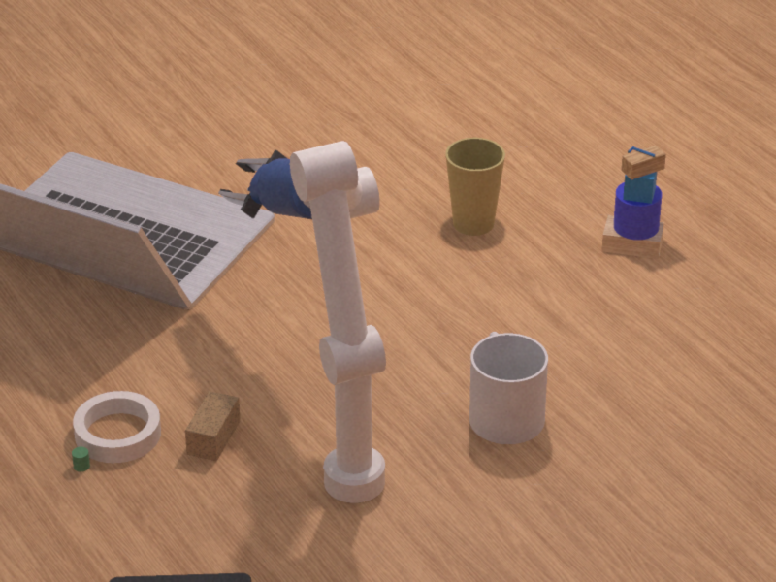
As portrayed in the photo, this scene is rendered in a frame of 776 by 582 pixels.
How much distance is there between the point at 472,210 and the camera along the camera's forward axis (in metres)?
2.907

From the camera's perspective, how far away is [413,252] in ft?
9.538

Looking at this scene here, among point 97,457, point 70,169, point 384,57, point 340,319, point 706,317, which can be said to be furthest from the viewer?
point 384,57

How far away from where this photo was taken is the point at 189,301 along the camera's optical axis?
279.9 cm

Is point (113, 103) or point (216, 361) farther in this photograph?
point (113, 103)

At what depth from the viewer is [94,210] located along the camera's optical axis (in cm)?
296.2

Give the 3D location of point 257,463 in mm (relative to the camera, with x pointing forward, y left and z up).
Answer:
(2581, 152, -201)

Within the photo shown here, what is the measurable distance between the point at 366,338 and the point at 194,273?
0.498 m

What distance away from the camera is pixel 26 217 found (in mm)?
2751

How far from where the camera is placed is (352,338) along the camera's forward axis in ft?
7.894

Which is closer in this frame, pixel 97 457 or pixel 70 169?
pixel 97 457

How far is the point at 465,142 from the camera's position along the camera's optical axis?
291.9cm

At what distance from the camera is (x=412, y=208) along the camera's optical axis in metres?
2.988

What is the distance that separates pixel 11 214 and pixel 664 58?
3.466 feet

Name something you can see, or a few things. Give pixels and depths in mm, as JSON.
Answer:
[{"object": "cylinder", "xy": [636, 215], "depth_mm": 2856}, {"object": "cube", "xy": [640, 188], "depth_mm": 2840}]

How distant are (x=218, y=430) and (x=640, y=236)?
25.63 inches

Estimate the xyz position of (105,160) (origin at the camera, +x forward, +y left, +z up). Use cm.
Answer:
(308.1, 39.4, 18.2)

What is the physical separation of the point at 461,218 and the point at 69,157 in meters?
0.564
